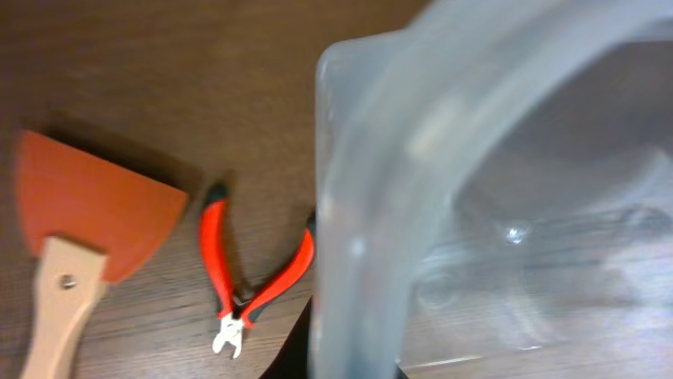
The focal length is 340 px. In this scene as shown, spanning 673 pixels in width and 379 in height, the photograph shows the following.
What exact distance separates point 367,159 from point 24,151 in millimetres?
204

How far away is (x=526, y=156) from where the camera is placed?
211 millimetres

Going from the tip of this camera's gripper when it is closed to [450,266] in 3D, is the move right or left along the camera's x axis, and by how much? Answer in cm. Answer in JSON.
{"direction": "right", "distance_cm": 7.5}

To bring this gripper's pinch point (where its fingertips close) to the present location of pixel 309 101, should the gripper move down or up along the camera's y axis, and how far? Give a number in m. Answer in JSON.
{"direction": "up", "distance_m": 0.088}

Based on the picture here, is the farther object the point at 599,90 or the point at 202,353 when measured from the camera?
the point at 202,353

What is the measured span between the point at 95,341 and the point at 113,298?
3.5 centimetres

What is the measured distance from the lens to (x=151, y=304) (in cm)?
22.6

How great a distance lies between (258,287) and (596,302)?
0.22 meters

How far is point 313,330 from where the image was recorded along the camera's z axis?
71 mm

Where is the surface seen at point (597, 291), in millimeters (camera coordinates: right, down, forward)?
(170, 66, 222)

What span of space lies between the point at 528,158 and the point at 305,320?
0.628 ft

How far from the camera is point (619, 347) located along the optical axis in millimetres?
226

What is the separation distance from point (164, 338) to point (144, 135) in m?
0.14

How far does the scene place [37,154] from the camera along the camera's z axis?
0.657 ft

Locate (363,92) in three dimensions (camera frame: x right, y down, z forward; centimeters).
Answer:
(1.5, -6.0, 20.8)

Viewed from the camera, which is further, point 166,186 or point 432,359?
point 432,359

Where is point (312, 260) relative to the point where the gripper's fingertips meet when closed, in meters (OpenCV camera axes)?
(-0.015, 0.010, 0.122)

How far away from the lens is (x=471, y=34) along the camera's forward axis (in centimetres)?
20.3

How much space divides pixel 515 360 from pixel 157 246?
247 mm

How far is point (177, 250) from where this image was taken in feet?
0.72

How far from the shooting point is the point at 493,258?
22.1cm

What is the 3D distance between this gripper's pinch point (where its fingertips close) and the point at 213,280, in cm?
13.9

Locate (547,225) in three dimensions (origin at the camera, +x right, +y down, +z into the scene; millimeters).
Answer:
(134, 22, 217)

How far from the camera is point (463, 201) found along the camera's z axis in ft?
0.72

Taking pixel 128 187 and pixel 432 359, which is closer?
pixel 128 187
